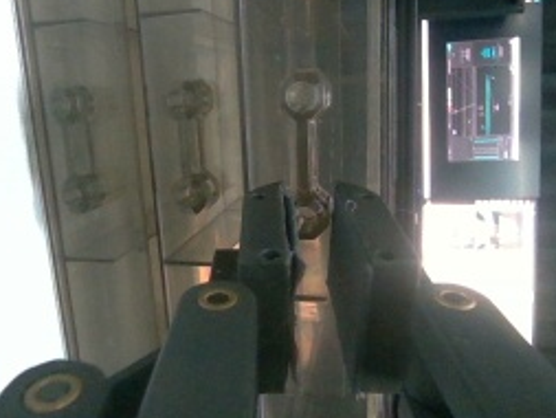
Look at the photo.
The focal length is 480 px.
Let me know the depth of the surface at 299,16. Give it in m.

0.120 metres

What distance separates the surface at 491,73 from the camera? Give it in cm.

161.2 centimetres

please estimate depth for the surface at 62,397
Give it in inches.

2.1 inches

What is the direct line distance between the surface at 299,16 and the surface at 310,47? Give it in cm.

0.8 centimetres

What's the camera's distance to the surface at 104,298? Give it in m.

0.149 metres

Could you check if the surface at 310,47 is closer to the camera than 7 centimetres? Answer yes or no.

no

